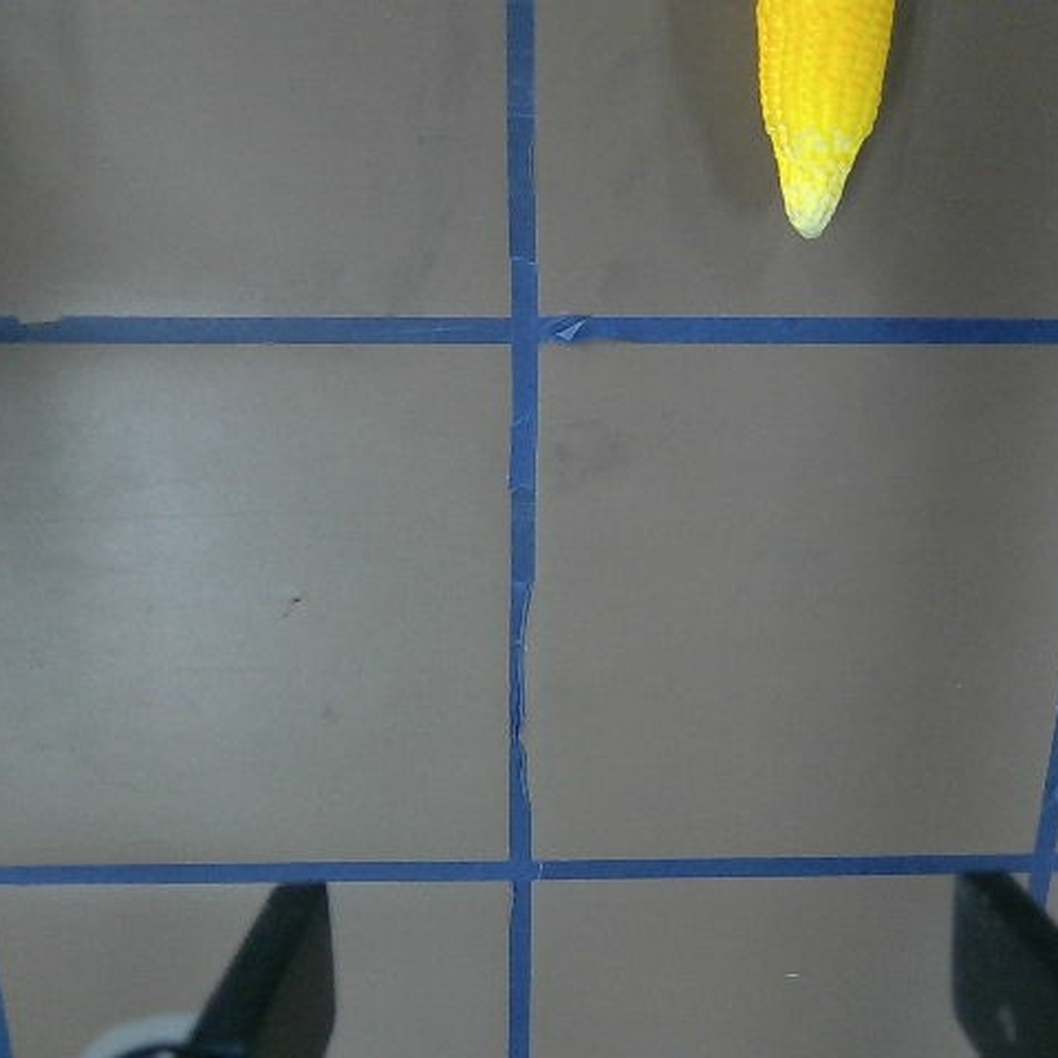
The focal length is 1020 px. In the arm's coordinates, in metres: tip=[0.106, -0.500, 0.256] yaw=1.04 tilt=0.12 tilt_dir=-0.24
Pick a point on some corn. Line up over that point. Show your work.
Corn: pixel (823, 49)
Where the gripper would land: (572, 539)
Offset right in the image ≈ 0.082 m
Offset up in the image ≈ 0.169 m
Image right, in the arm's axes = (cos(yaw), sin(yaw)) = (cos(1.04), sin(1.04)) = (0.506, 0.862)
Image up, in the arm's axes = (-sin(yaw), cos(yaw)) = (-0.862, 0.506)
Move = offset right × image right + offset up × image up = 0.082 × (0.506, 0.862) + 0.169 × (-0.862, 0.506) = (-0.104, 0.156) m
Target = tip + move = (0.106, -0.500) + (-0.104, 0.156) = (0.002, -0.344) m
Length of the move = √((-0.104)² + 0.156²) = 0.187 m
Already lined up (within 0.02 m)? 0.187 ≥ 0.02, so no
